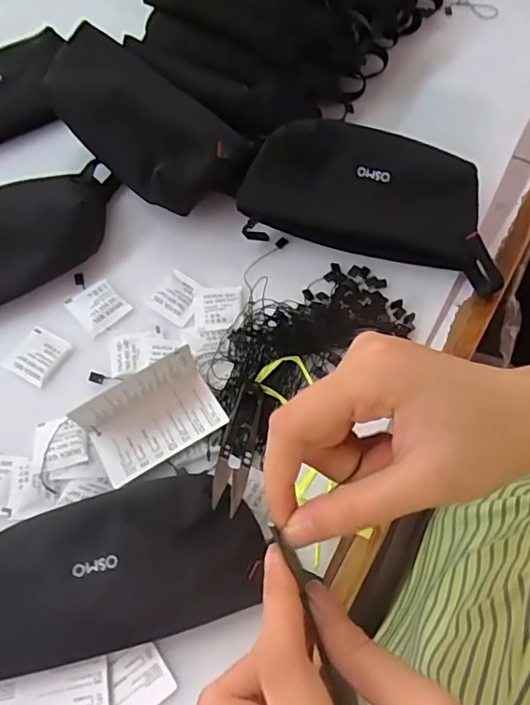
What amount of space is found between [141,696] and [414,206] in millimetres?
387

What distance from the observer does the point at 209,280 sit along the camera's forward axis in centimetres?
45.2

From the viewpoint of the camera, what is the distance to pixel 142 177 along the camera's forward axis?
1.463ft

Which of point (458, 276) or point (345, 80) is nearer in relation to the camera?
point (458, 276)

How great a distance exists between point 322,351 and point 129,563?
0.654 ft

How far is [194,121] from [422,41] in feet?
1.001

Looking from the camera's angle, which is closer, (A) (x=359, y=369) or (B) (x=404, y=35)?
(A) (x=359, y=369)

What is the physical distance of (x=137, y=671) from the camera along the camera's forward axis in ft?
1.065

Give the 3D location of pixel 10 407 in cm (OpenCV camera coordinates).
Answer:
(-18.7, 4.0, 40.5)

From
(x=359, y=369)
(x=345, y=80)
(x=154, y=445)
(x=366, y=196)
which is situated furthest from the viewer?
(x=345, y=80)

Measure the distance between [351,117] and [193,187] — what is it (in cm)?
19.4

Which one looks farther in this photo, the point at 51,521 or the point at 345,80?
the point at 345,80

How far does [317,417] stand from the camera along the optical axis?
0.656 ft

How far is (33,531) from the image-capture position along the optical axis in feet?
1.057

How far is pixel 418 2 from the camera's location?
585mm

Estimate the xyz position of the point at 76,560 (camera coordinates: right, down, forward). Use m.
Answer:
(-0.109, 0.120, 0.316)

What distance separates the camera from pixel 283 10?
0.444m

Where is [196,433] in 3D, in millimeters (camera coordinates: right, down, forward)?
(-48, 57, 384)

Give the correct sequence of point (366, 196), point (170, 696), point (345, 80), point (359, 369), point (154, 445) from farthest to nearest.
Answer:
1. point (345, 80)
2. point (366, 196)
3. point (154, 445)
4. point (170, 696)
5. point (359, 369)

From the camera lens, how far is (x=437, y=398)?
0.194 m

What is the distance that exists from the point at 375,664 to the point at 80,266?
14.65 inches

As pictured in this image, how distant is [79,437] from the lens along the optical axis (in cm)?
38.3

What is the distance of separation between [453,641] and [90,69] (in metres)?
0.487
